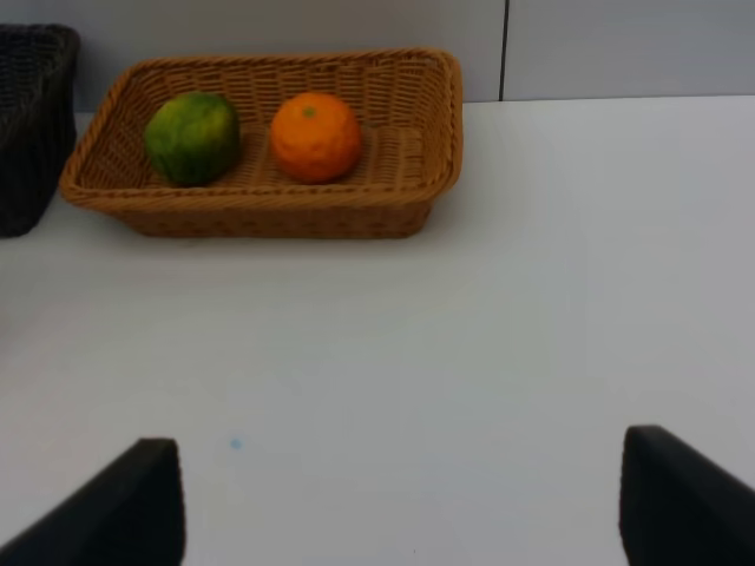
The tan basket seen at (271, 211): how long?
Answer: 29.3cm.
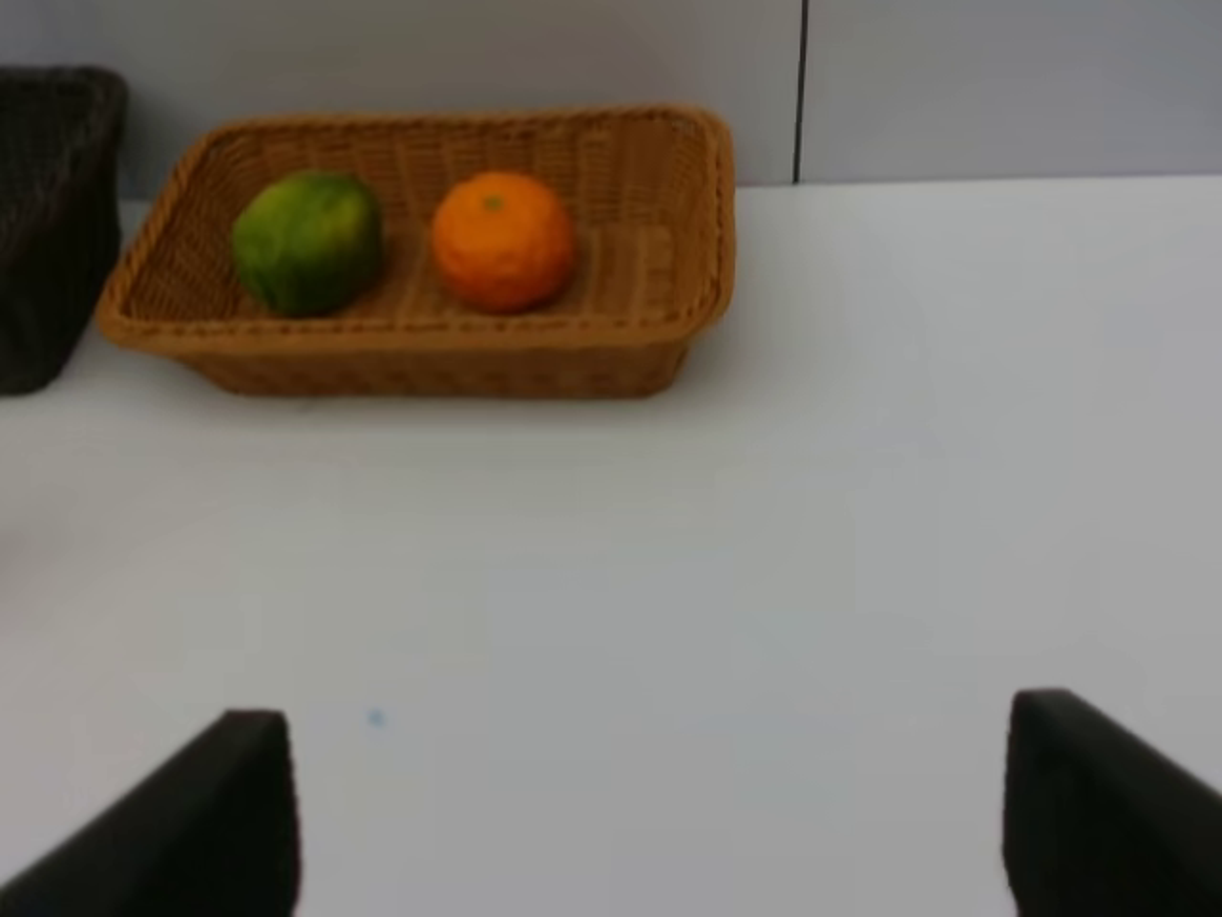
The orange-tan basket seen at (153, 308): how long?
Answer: 29.3cm.
